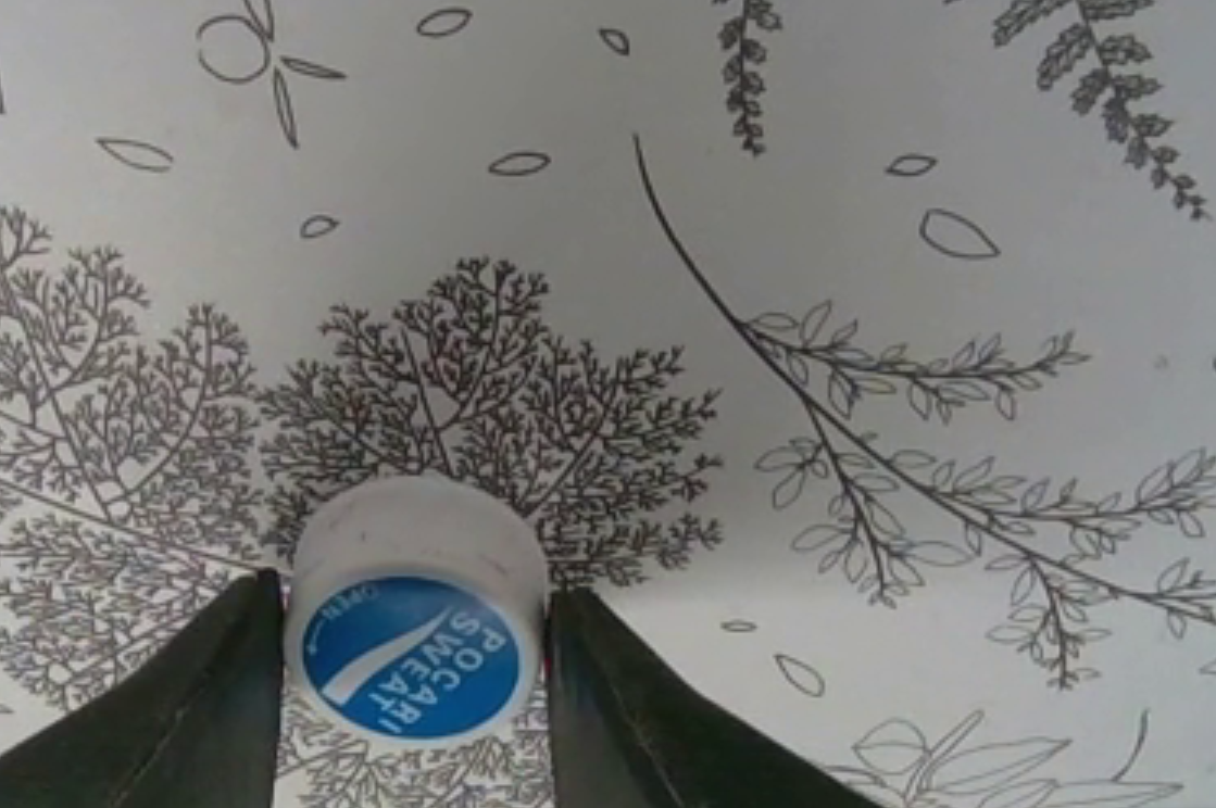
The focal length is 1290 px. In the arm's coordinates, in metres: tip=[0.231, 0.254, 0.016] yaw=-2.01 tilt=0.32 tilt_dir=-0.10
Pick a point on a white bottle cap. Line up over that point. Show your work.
White bottle cap: pixel (425, 578)
Where the gripper would land: (411, 609)
Offset right in the image: about 0.003 m
Offset up in the image: about 0.012 m
Image right, in the arm's axes = (cos(yaw), sin(yaw)) = (cos(-2.01), sin(-2.01)) = (-0.425, -0.905)
Image up, in the arm's axes = (-sin(yaw), cos(yaw)) = (0.905, -0.425)
Move = offset right * image right + offset up * image up = 0.003 * (-0.425, -0.905) + 0.012 * (0.905, -0.425) = (0.010, -0.008) m
Target = tip + move = (0.231, 0.254) + (0.010, -0.008) = (0.241, 0.246) m
Length of the move = sqrt(0.010^2 + (-0.008)^2) = 0.013 m
Lined up to begin with (within 0.02 m)? 0.013 < 0.02, so yes
